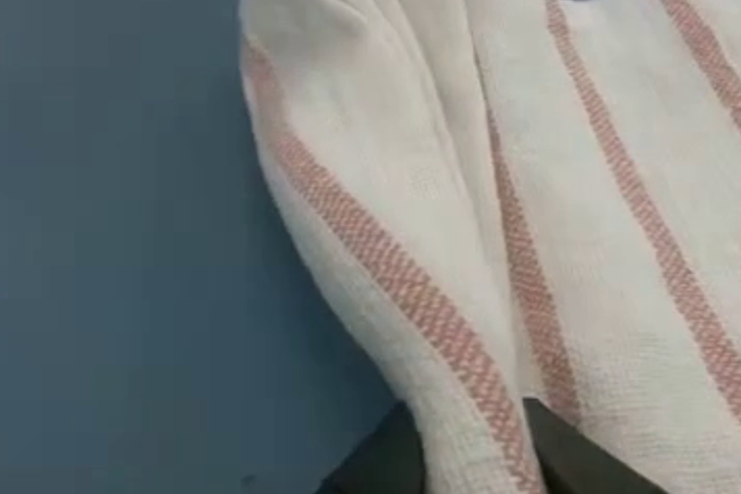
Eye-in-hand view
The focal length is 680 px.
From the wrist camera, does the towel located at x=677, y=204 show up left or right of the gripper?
Easy: right.
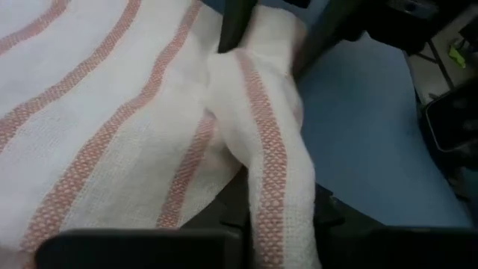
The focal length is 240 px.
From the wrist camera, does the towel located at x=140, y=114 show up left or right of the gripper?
Easy: left.
